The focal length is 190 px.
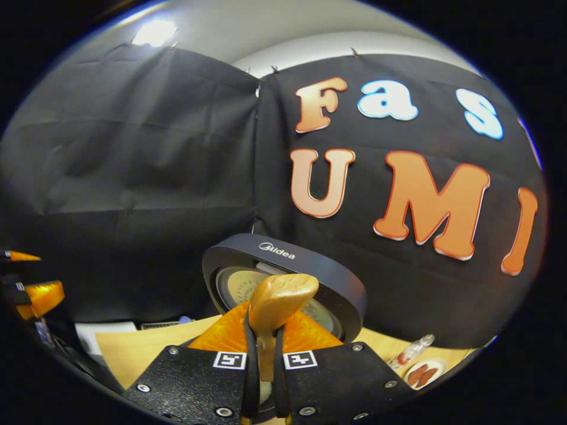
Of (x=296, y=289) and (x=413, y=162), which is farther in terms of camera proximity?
(x=413, y=162)

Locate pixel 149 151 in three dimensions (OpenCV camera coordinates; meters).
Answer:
(-0.577, -0.313, 0.633)

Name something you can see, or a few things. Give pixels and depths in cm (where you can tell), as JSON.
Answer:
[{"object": "bottle", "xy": [410, 352]}, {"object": "cooker", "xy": [296, 265], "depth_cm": 14.1}, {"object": "spoon", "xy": [275, 307], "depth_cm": 8.9}]

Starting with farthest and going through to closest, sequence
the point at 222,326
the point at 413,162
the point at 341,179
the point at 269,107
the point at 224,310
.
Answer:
the point at 269,107, the point at 341,179, the point at 413,162, the point at 224,310, the point at 222,326

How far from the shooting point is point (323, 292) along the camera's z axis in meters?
0.13

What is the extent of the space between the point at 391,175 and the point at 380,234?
21.9 cm

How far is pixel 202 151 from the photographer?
808 millimetres

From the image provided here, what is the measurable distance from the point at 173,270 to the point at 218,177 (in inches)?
22.57

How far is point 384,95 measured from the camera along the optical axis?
0.51 m

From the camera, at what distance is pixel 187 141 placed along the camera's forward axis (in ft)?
2.45

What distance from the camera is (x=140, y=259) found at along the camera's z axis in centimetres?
65.5

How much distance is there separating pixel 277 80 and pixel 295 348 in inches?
49.23

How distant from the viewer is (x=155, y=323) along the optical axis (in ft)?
2.26

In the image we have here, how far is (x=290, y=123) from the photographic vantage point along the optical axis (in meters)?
0.82

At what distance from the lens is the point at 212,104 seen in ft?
2.61

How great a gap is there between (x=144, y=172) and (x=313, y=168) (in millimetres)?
724

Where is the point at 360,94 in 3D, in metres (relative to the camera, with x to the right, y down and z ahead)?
(0.329, -0.535, 0.575)

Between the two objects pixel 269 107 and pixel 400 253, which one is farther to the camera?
pixel 269 107
